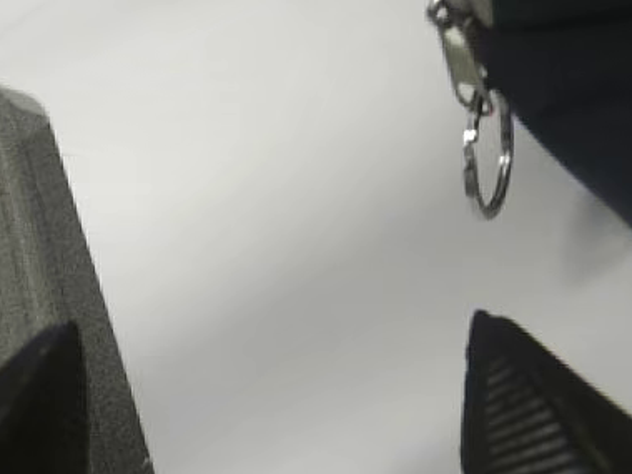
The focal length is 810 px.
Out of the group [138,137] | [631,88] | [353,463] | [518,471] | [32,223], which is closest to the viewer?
[518,471]

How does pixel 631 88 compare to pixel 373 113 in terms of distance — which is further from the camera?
pixel 373 113

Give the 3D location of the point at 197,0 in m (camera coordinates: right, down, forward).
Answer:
(-0.050, -0.100, 0.339)

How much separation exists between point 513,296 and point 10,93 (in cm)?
25.0

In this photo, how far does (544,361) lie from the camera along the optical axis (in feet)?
0.340

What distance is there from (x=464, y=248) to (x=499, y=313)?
0.023 metres

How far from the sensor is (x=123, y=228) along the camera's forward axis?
28.5 centimetres

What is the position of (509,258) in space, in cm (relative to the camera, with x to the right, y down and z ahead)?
(5.3, 0.6, 22.7)

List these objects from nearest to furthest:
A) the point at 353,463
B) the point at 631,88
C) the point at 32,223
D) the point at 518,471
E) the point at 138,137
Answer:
the point at 518,471 < the point at 631,88 < the point at 353,463 < the point at 138,137 < the point at 32,223

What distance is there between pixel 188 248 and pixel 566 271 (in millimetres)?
119

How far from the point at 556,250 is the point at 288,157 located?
0.309ft

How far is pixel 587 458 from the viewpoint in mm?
83

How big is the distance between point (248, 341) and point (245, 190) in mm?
56

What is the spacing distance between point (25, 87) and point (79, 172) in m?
0.068

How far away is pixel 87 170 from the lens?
1.011ft

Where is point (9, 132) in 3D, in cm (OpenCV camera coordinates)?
(-60.5, -20.7, 158.3)

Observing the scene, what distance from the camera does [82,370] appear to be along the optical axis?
0.381 ft

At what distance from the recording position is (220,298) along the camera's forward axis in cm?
25.5

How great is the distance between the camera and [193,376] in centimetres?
24.4

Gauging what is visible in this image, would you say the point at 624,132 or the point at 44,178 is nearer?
the point at 624,132

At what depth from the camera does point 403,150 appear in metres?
0.258

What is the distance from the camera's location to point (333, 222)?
10.00 inches

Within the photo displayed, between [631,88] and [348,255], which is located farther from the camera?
[348,255]
